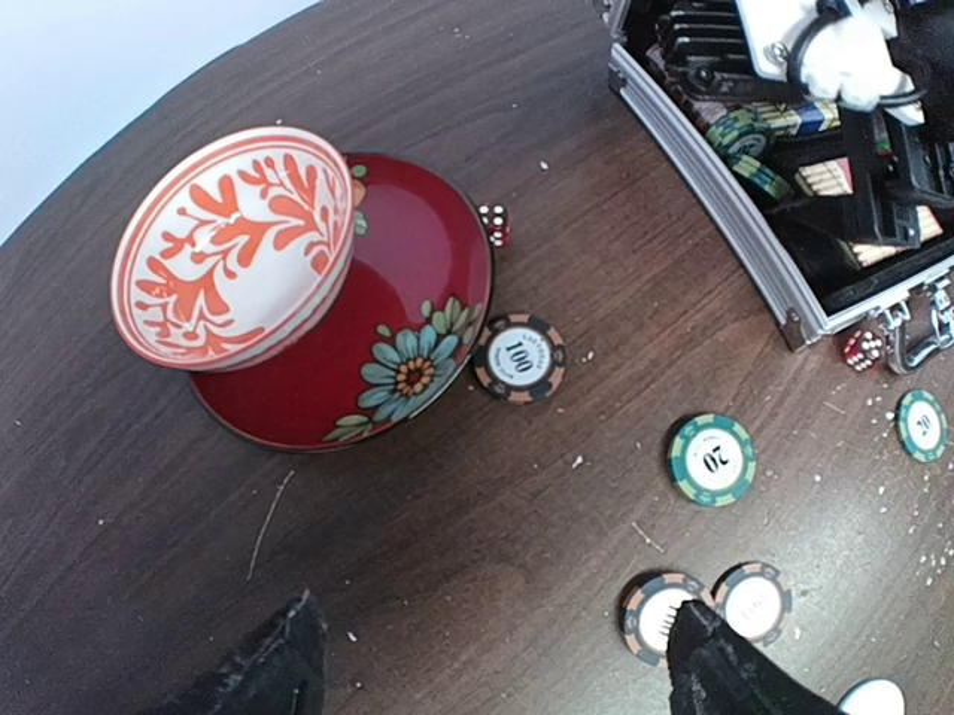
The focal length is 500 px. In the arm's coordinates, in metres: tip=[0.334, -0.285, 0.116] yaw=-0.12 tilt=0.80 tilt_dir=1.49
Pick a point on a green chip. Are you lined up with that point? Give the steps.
Green chip: pixel (921, 420)
Going straight down, the gripper lands at: (504, 596)
Offset right in the picture ≈ 0.225 m
Offset up in the picture ≈ 0.065 m
Picture right, in the arm's axes = (cos(yaw), sin(yaw)) = (cos(-0.12), sin(-0.12)) = (0.993, -0.120)
Picture up, in the arm's axes = (-sin(yaw), cos(yaw)) = (0.120, 0.993)
Move = offset right · picture right + offset up · picture up = 0.225 · (0.993, -0.120) + 0.065 · (0.120, 0.993) = (0.231, 0.038) m
New position = tip + move = (0.334, -0.285) + (0.231, 0.038) = (0.565, -0.247) m
Length of the move = √(0.231² + 0.038²) = 0.234 m
Lined up (within 0.02 m)? 0.234 ≥ 0.02, so no
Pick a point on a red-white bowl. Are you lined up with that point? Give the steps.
Red-white bowl: pixel (233, 256)
Going straight down, the gripper lands at: (504, 596)
Offset right in the picture ≈ -0.133 m
Offset up in the picture ≈ 0.148 m
Picture right, in the arm's axes = (cos(yaw), sin(yaw)) = (cos(-0.12), sin(-0.12)) = (0.993, -0.120)
Picture up, in the arm's axes = (-sin(yaw), cos(yaw)) = (0.120, 0.993)
Move = offset right · picture right + offset up · picture up = -0.133 · (0.993, -0.120) + 0.148 · (0.120, 0.993) = (-0.114, 0.163) m
New position = tip + move = (0.334, -0.285) + (-0.114, 0.163) = (0.220, -0.122) m
Length of the move = √((-0.114)² + 0.163²) = 0.199 m
Lined up (within 0.02 m)? 0.199 ≥ 0.02, so no
